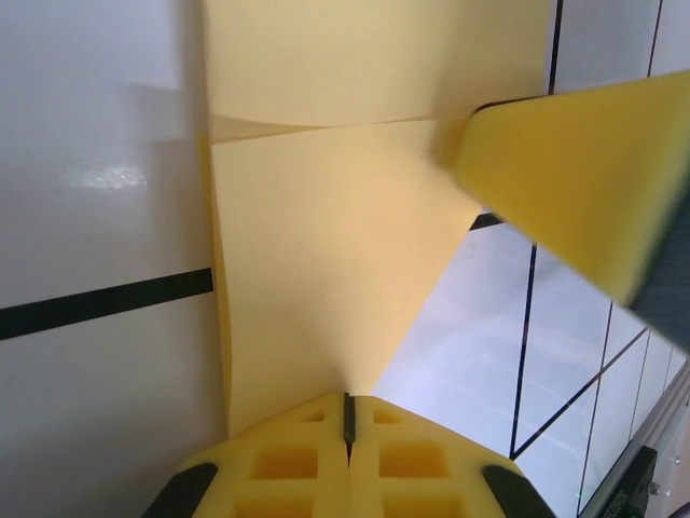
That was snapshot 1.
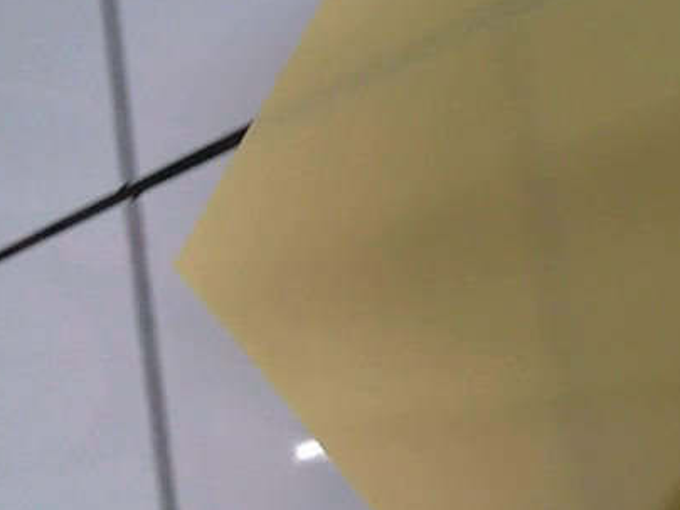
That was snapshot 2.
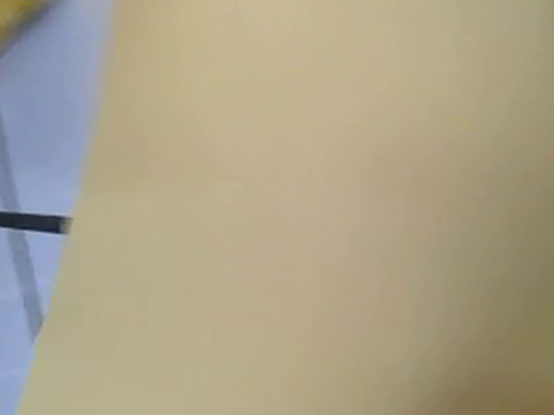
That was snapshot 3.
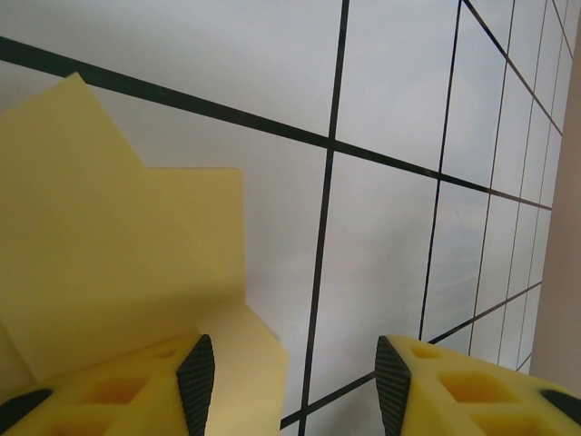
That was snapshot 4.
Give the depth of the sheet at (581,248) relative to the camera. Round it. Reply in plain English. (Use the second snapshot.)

Roughly 10 cm from the viewpoint.

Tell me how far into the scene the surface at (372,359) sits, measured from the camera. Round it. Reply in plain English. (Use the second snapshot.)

Somewhere near 12 cm.

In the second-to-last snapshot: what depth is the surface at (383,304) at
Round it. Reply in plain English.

About 10 cm.

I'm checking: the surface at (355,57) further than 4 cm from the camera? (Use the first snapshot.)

Yep.

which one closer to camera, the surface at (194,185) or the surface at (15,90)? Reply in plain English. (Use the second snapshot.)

The surface at (194,185) is in front.

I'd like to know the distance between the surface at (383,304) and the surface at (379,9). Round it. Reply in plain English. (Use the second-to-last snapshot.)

Just about 4 cm.

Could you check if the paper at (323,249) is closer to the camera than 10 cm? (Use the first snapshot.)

Yep.

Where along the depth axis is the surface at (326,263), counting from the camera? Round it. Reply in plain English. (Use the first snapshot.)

About 8 cm from the camera.

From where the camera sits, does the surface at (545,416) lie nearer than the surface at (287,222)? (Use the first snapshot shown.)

Nope.

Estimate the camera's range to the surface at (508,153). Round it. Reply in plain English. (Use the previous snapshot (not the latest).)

8 cm.

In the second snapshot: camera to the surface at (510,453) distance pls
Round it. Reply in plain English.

Looks like 11 cm.

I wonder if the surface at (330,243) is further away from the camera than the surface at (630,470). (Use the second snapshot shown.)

Yep.

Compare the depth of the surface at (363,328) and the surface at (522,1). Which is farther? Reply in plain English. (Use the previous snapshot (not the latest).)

It would be the surface at (363,328).

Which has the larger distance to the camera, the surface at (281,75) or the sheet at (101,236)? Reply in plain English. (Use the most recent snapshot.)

The surface at (281,75).

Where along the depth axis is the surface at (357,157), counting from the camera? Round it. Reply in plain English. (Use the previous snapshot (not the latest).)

10 cm or so.

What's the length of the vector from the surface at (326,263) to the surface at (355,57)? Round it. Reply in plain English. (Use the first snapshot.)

My estimate is 4 cm.

